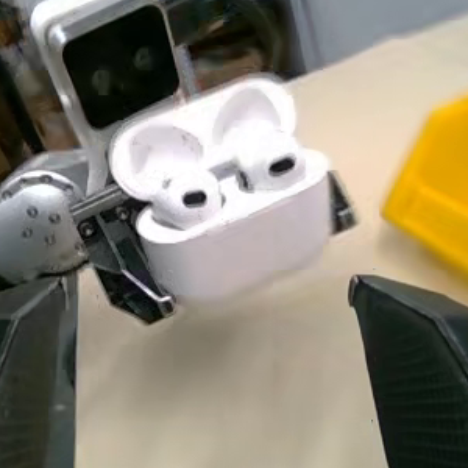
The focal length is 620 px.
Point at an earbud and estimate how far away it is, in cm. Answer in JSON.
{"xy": [189, 198], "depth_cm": 20.3}
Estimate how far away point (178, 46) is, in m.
0.232
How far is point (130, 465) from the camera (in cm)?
31.3
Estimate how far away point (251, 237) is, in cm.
19.4
